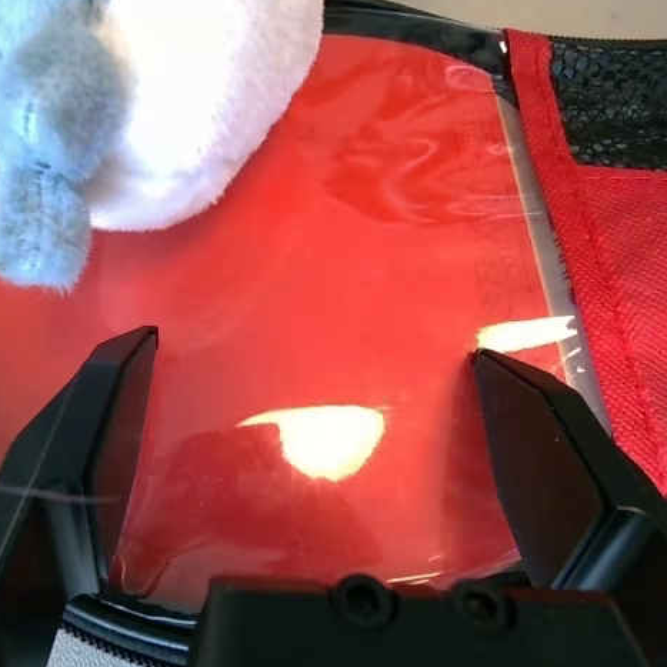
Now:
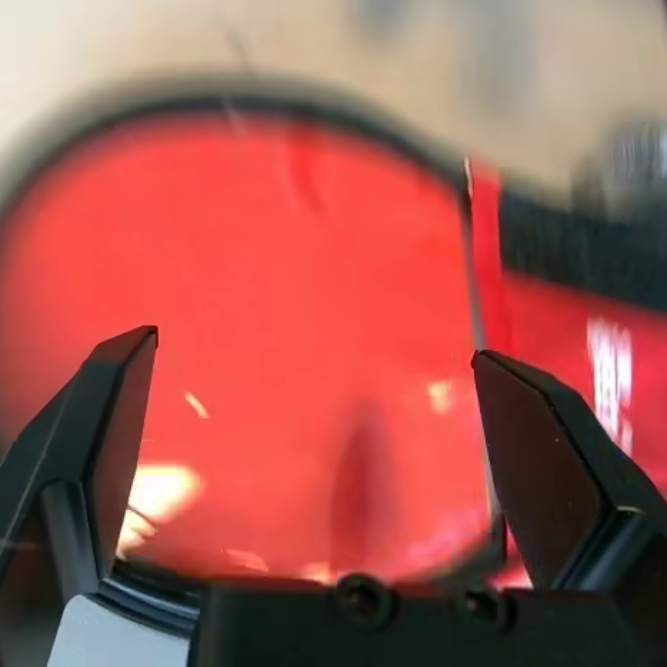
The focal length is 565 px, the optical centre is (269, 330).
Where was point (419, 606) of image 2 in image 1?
on the gripper
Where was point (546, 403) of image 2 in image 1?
on the gripper
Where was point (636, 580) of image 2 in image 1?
on the gripper
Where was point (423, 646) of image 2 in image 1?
on the gripper
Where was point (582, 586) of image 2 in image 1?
on the gripper
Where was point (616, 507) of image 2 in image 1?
on the gripper
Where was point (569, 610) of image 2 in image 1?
on the gripper
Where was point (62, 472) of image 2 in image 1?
on the gripper
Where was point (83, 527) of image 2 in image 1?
on the gripper
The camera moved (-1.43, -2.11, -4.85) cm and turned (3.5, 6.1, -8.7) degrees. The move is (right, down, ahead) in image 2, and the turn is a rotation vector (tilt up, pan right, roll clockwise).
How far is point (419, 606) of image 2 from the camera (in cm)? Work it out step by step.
In image 1: it moves with the camera, so can't triangulate
Depth ~ 5.9 cm
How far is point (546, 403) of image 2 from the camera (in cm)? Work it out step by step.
In image 1: it moves with the camera, so can't triangulate
Depth ~ 9.7 cm
